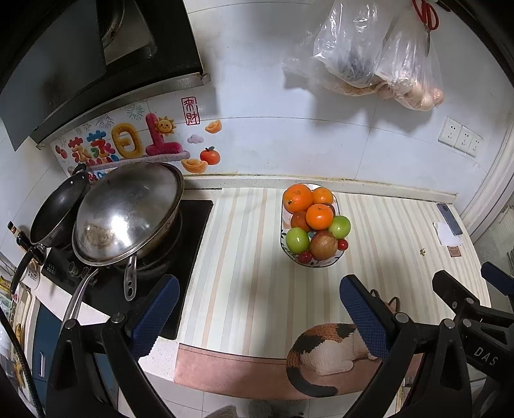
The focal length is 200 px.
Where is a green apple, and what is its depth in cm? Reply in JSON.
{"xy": [297, 238], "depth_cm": 42.4}
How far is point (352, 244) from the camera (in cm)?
47.1
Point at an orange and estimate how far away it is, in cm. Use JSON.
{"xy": [320, 215], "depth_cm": 41.6}
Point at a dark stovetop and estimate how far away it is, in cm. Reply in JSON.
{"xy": [104, 295], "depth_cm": 37.9}
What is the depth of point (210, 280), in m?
0.426
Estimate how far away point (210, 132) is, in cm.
48.8
